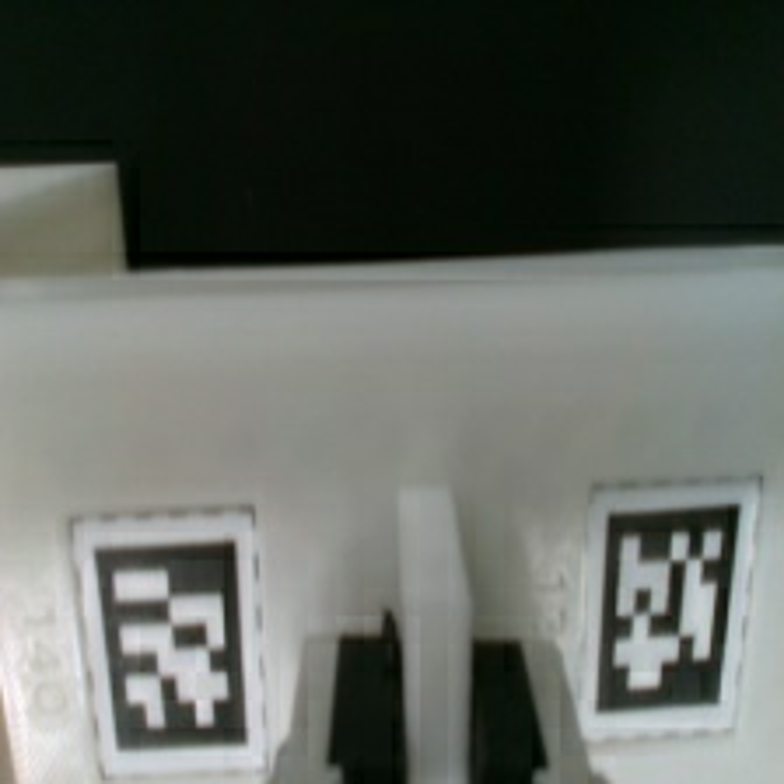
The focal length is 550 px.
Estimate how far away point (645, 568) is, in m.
0.084
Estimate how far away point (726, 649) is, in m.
0.087
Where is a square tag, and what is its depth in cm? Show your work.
Pixel: (169, 603)
Edges: (90, 647), (258, 639)
Span in the image = √((258 − 90)² + (647 − 639)²) = 168 px
Actual span ≈ 2.5 cm
Depth = focal length × actual span / span in the image = 550 × 2.5 / 168 = 8.2 cm
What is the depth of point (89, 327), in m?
0.075
